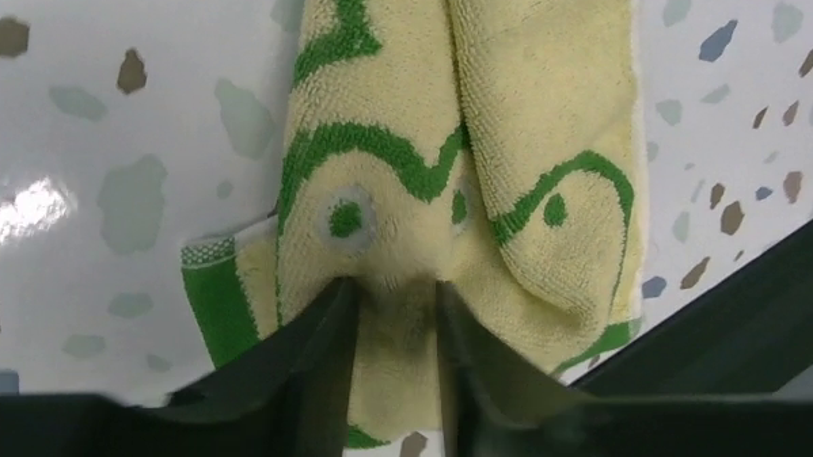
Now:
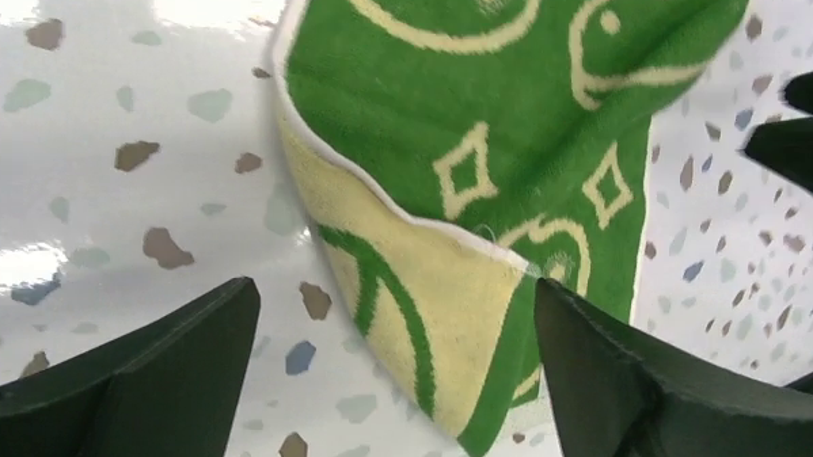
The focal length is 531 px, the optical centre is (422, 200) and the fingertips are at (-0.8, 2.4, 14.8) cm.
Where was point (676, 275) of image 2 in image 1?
[689, 60]
